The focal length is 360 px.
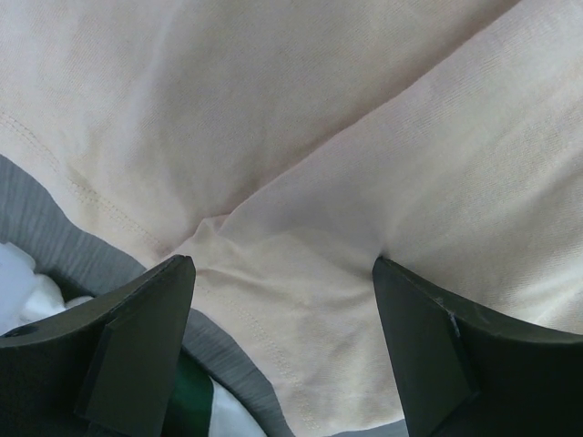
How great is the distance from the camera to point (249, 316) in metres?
0.188

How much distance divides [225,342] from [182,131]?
138 millimetres

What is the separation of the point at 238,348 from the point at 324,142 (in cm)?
14.9

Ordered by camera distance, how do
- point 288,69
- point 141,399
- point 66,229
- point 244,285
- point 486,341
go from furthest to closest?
1. point 66,229
2. point 244,285
3. point 288,69
4. point 141,399
5. point 486,341

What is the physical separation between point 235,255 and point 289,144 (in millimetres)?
60

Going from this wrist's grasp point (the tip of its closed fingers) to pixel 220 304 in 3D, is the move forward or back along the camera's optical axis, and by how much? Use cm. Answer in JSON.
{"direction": "forward", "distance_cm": 3.9}

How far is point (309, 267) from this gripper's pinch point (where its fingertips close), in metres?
0.016

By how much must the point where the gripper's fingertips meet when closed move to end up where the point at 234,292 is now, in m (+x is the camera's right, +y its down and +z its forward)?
(-0.026, 0.018, 0.032)

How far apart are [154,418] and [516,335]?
0.098 m

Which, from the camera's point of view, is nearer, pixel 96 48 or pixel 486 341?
pixel 486 341

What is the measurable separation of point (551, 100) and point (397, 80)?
46 millimetres

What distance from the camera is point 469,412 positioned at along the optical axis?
74 millimetres

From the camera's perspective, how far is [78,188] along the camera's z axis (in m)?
0.176

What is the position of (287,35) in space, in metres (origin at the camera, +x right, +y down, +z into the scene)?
(-0.002, -0.059, 0.113)

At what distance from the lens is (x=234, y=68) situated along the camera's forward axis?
0.405 ft

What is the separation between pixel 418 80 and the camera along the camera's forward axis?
0.368 ft

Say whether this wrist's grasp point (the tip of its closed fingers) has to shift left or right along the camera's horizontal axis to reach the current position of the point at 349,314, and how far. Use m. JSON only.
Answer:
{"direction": "right", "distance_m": 0.030}

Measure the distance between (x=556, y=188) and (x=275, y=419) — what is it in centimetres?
23.8

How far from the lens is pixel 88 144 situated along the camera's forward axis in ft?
0.523

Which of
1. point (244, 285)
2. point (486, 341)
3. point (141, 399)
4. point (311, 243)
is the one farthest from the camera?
point (244, 285)

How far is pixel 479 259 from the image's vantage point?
0.458 feet

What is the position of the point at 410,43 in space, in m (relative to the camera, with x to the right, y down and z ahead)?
(0.036, -0.054, 0.107)

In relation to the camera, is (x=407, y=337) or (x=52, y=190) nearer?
(x=407, y=337)

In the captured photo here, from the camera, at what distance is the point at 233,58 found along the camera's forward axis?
12.1 cm

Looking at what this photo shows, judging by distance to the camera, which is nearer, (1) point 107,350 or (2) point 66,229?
(1) point 107,350

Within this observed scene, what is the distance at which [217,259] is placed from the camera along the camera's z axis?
6.67 inches

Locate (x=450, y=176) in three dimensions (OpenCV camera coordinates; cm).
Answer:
(5.6, -1.6, 12.5)
